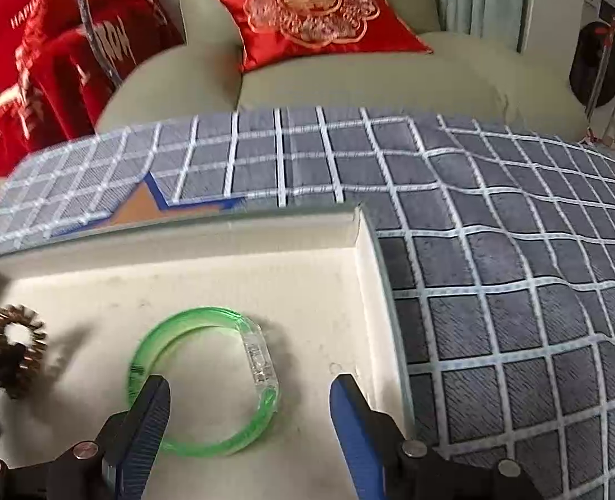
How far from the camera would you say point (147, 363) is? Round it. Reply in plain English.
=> It's about 15 centimetres away.
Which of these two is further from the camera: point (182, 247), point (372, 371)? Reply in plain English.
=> I think point (182, 247).
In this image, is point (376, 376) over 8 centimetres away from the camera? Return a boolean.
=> true
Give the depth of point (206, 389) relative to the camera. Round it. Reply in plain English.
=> Point (206, 389) sits about 15 centimetres away.
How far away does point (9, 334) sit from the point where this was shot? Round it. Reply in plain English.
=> I'd estimate 17 centimetres.
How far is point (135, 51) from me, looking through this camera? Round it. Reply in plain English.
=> About 83 centimetres.
